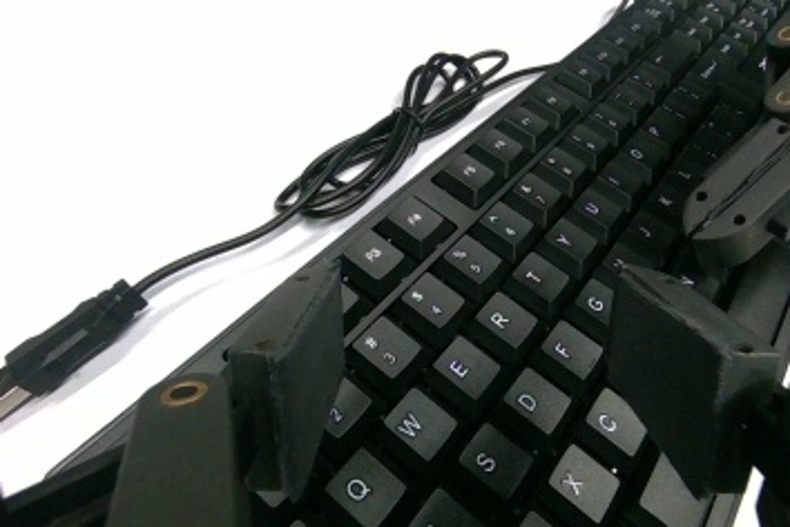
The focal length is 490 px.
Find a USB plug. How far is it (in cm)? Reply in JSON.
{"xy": [50, 356], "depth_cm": 12.5}
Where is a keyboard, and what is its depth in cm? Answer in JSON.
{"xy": [485, 441], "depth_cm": 11.5}
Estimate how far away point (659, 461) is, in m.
0.118
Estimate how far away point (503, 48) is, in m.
0.250
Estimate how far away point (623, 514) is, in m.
0.113
